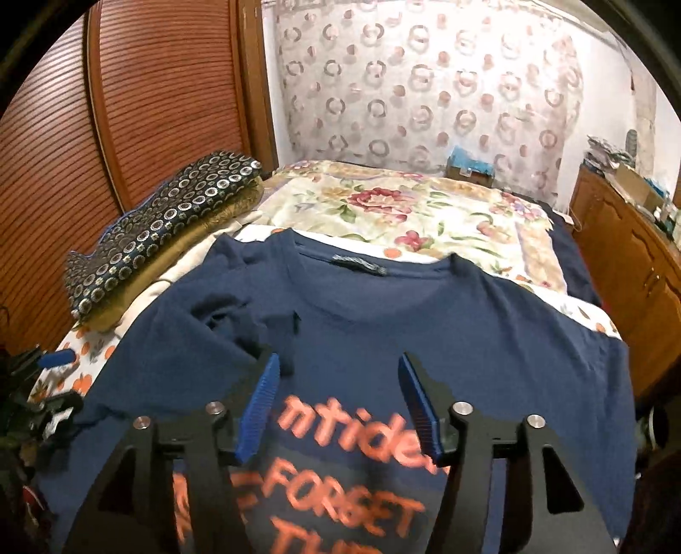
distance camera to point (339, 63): 142.0 centimetres
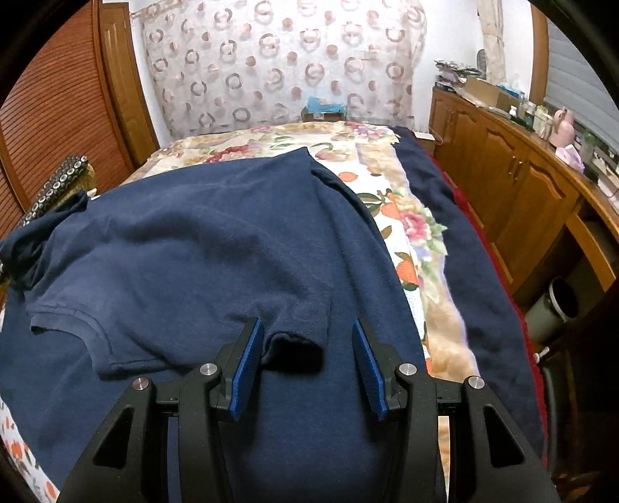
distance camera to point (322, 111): 158.9 centimetres
